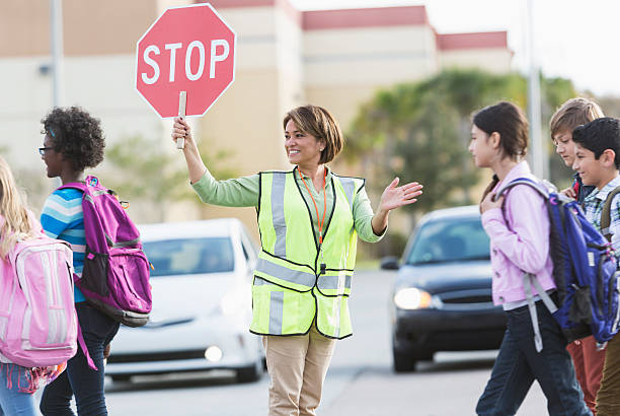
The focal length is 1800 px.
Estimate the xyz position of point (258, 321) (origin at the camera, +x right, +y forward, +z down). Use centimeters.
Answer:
(-24, 848, 53)

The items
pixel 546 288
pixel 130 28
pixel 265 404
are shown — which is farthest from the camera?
pixel 130 28

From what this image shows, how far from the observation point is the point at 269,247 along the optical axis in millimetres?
8561

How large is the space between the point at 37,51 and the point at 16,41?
3.53 feet

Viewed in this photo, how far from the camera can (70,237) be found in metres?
8.44

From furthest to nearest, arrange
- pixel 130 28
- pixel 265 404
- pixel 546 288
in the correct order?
pixel 130 28 → pixel 265 404 → pixel 546 288

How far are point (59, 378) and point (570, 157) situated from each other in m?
2.87

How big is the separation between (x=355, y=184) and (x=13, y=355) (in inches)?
81.9

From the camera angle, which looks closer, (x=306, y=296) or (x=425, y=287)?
(x=306, y=296)

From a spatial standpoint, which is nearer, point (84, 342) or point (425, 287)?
point (84, 342)

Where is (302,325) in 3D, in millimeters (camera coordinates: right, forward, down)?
(-36, 8436, 548)

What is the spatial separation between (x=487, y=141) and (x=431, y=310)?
965 centimetres

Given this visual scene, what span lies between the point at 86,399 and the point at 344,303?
1.35m

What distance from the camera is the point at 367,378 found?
17670 mm

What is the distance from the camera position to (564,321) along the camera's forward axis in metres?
7.62

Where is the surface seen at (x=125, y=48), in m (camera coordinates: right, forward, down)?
(-8.12, 79.07, -7.01)

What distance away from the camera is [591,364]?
932 centimetres

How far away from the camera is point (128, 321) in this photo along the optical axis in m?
8.47

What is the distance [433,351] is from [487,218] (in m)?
10.1

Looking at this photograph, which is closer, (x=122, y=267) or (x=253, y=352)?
(x=122, y=267)

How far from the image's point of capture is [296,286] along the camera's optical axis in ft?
27.8

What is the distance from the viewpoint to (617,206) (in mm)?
8972

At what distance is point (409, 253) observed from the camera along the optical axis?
19.2 metres
